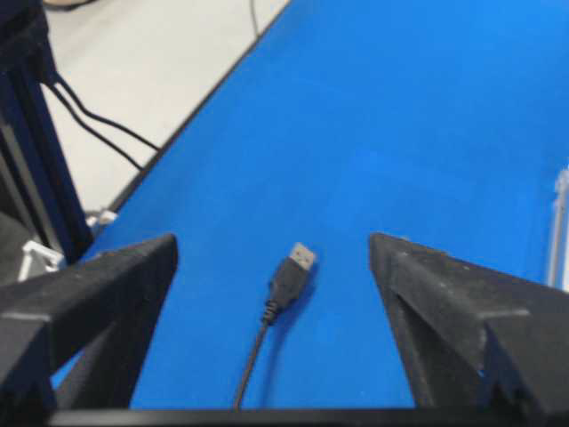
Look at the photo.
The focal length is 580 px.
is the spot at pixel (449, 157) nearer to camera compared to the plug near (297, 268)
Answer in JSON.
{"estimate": false}
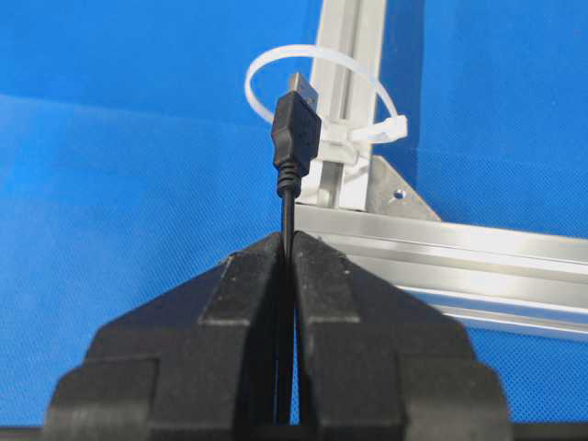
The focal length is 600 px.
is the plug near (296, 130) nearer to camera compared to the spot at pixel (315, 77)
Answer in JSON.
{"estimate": true}
